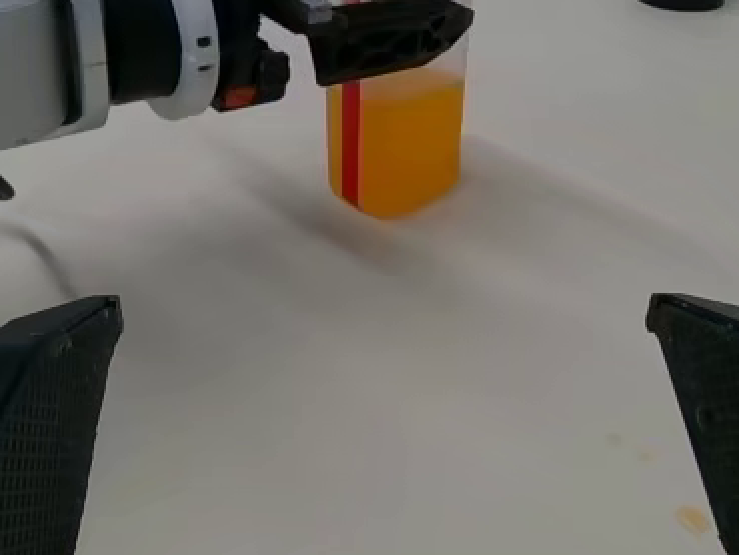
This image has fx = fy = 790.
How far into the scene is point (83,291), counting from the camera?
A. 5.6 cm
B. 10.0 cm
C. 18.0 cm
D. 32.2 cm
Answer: D.
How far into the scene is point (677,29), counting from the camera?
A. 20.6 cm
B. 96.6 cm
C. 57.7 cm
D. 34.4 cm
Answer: C.
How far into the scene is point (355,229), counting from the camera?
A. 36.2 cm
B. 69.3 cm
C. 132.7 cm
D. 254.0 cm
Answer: A.
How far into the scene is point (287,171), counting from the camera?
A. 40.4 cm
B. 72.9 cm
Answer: A.
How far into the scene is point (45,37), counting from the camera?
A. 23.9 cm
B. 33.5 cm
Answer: A.
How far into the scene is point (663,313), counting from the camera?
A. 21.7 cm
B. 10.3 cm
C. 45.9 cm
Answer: B.
